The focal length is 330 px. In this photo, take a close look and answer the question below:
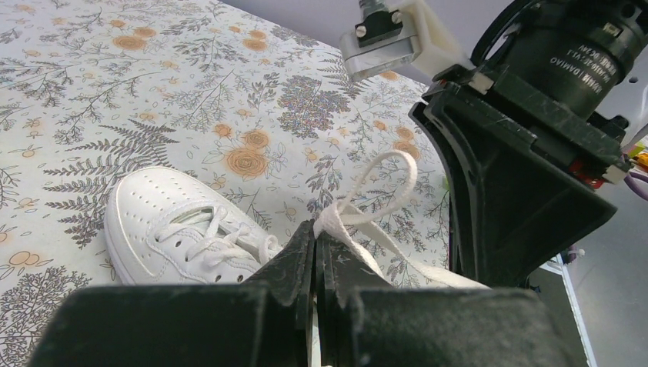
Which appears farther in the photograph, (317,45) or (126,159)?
(317,45)

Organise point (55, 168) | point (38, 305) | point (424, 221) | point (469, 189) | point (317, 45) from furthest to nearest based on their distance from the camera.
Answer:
point (317, 45) > point (424, 221) > point (55, 168) > point (38, 305) > point (469, 189)

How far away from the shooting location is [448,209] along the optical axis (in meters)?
0.391

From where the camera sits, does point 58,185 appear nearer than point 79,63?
Yes

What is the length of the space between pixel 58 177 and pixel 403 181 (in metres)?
0.349

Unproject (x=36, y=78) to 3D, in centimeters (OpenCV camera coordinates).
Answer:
(-31.0, -11.3, 35.5)

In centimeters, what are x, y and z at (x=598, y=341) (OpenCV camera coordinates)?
(26.6, 15.3, 31.5)

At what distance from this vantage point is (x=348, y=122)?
18.20 inches

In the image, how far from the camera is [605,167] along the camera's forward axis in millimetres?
152

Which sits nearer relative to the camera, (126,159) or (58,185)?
(58,185)

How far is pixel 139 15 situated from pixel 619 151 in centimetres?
60.6

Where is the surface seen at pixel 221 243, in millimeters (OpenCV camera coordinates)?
(-64, 37, 205)

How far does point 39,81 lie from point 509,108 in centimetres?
44.6

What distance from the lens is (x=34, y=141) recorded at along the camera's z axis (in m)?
0.300

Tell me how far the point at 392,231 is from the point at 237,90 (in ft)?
0.900

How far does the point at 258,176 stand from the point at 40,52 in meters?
0.305

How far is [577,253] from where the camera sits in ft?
1.289

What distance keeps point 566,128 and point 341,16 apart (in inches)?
21.80

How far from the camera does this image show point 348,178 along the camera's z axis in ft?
1.256

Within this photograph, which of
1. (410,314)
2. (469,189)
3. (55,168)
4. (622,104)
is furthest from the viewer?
(55,168)

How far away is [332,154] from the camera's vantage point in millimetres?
405

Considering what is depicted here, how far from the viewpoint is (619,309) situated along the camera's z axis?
0.352 meters

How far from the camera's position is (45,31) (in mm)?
415
